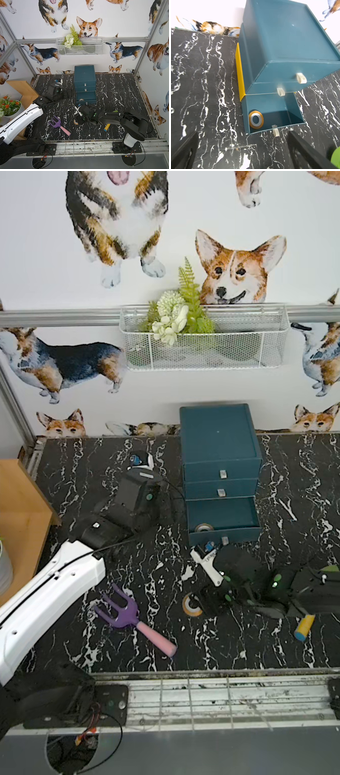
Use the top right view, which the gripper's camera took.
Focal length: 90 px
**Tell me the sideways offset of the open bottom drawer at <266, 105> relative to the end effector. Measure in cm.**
Right 8.6 cm

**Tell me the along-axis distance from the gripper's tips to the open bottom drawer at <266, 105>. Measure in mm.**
Around 218 mm

